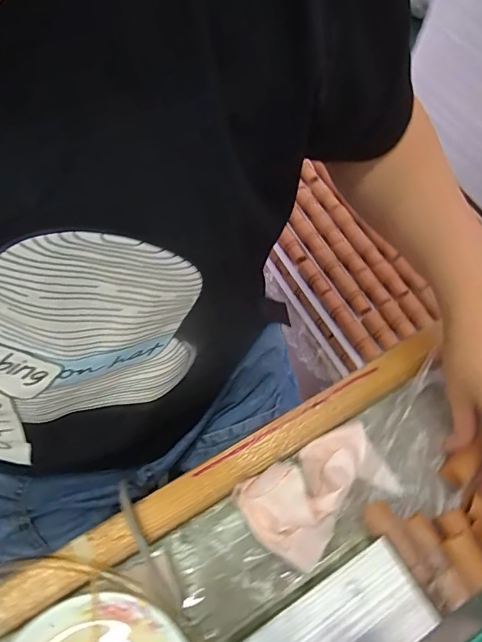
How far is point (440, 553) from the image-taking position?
0.327 metres

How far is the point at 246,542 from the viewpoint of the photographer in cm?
35.5

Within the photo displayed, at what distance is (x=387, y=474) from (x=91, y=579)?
0.752 ft

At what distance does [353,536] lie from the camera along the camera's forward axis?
0.362 meters

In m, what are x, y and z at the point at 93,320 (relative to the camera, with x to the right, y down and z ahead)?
(-0.074, -0.001, 0.237)

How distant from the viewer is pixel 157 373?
0.999 ft

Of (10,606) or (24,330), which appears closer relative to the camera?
(24,330)

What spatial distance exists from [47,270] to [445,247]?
0.901 ft

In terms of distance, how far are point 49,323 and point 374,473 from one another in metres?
0.278

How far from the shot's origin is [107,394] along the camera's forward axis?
302 mm

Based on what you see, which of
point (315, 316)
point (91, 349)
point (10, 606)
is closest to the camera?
point (91, 349)

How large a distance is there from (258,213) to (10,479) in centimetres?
34.9

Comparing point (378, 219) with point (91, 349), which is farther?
point (378, 219)

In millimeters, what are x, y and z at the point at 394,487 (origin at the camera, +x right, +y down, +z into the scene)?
(121, 131, 373)

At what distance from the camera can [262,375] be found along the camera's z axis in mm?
474

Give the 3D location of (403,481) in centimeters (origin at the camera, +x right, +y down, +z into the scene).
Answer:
(12.9, 12.7, 37.4)

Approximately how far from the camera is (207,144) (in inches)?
7.99

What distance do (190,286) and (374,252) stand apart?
20.03 inches

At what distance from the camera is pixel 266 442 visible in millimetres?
367

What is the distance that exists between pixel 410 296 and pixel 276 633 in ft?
1.553

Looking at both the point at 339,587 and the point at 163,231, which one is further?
the point at 339,587

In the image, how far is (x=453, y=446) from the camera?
0.370 metres

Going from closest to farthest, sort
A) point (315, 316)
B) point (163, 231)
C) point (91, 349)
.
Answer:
point (163, 231) < point (91, 349) < point (315, 316)
